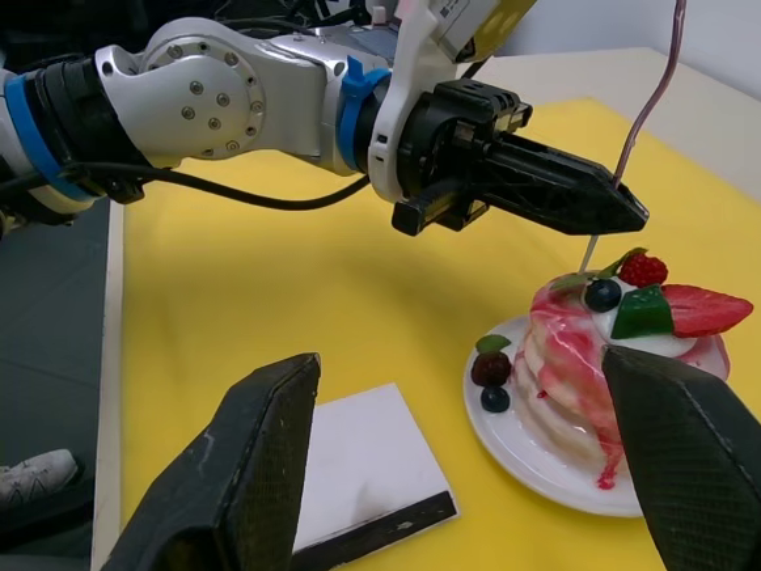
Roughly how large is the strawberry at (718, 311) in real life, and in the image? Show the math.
True size ≈ 3.0 cm
Edge pixels: (672, 311), (752, 311)
Apparent size = 752 - 672 = 80 px
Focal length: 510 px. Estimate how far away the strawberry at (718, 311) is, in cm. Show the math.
Depth = focal length * true size / apparent size = 510 * 3.0 / 80 = 19.1 cm
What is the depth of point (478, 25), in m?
0.20
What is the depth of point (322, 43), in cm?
25.6
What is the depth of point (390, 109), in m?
0.23
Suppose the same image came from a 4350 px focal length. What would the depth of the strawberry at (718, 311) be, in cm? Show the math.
Depth = focal length * true size / apparent size = 4350 * 3.0 / 80 = 163.1 cm
